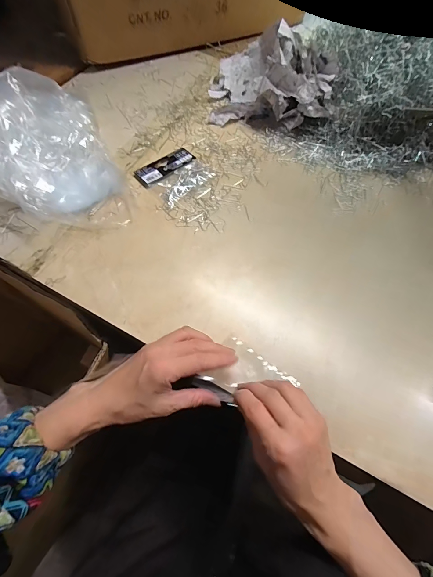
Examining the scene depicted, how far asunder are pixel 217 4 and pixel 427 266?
2.051 ft

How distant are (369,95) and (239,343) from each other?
41.6 centimetres

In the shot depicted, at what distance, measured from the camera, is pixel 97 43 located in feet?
1.787

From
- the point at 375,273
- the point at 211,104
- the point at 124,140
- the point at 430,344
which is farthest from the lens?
the point at 211,104

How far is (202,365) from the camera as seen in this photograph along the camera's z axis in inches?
11.65

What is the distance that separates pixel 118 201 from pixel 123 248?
8.7cm

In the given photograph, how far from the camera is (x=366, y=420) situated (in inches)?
12.74

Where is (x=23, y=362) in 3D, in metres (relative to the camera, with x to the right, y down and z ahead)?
(-0.461, 0.176, 0.702)

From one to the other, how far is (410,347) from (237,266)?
0.778 feet

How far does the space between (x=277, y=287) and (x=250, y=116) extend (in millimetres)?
342

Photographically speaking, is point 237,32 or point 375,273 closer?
point 375,273

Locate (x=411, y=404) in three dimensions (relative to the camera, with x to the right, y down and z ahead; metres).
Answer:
(0.216, 0.129, 0.327)

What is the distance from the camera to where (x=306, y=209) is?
45.0 centimetres

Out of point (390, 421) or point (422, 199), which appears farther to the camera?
point (422, 199)

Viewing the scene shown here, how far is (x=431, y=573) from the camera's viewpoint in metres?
0.239

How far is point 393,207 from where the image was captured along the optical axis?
45.8cm

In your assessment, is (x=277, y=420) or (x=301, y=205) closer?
(x=277, y=420)

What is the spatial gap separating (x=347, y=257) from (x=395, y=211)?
0.121 m

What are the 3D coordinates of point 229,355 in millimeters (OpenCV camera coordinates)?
(13, 70, 309)

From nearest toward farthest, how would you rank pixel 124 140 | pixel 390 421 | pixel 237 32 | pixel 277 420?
1. pixel 277 420
2. pixel 390 421
3. pixel 124 140
4. pixel 237 32

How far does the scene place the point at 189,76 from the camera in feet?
1.966

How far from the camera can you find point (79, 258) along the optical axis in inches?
15.94

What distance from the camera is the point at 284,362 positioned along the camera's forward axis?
347 millimetres
